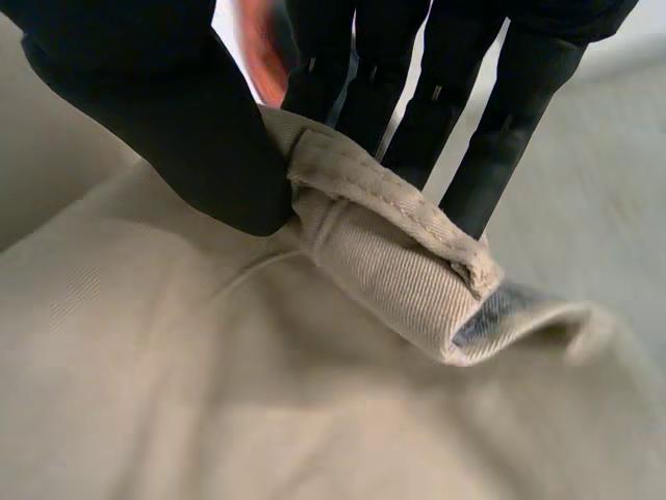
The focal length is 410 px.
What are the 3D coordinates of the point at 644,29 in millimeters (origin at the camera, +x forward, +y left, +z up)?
(765, -592, 407)

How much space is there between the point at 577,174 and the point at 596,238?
0.412 feet

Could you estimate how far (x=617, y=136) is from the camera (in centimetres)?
69.4

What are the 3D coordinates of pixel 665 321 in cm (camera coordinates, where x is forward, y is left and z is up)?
(54.6, -45.2, -10.0)

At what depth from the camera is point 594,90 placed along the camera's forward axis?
0.756 meters

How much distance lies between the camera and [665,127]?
668 millimetres

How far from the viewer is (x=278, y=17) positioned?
0.421 m

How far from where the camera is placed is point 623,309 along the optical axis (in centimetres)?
57.2

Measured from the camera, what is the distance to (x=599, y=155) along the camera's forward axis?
0.691 metres

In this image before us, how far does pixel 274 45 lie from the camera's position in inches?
16.87

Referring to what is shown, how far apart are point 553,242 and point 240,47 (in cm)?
54.7

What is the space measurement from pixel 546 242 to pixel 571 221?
0.174 ft

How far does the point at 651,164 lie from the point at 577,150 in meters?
0.110

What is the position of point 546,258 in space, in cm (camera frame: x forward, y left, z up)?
(64.8, -34.5, -1.9)

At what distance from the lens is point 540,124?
770 mm

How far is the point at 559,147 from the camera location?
2.399 ft
